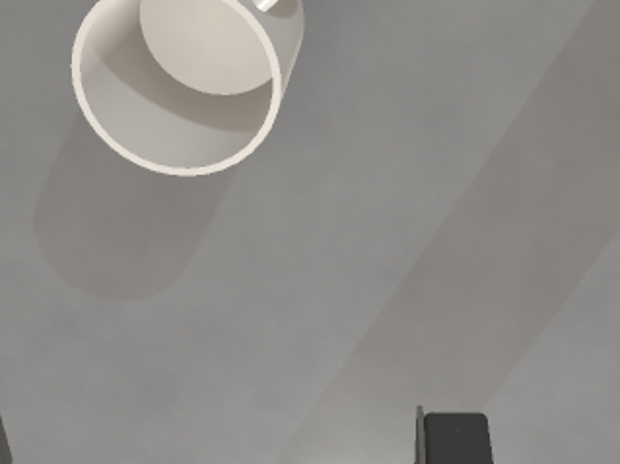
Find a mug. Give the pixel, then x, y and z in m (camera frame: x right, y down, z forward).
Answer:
(195, 51), at (-0.050, -0.080, 0.392)

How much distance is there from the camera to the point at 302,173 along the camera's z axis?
16.55 inches

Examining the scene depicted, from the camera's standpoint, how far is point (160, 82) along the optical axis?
0.386m

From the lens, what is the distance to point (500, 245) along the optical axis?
1.409ft

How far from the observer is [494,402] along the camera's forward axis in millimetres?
476

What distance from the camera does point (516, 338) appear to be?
0.455 metres
